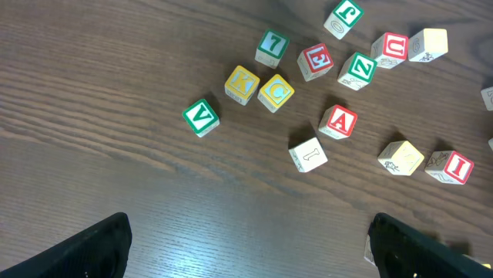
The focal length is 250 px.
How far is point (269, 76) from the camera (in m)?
0.32
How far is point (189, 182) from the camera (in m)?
0.29
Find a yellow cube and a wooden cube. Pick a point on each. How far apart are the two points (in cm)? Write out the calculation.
Yellow cube: pixel (276, 92), depth ≈ 28.3 cm
Wooden cube: pixel (401, 158), depth ≈ 28.5 cm
Offset in the image plane ≈ 16.3 cm
Depth offset = 28.5 - 28.3 = 0.2 cm
Total distance = √(offset in the image plane² + depth offset²) = √(16.3² + 0.2²) = 16.3 cm
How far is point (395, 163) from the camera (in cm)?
28.5
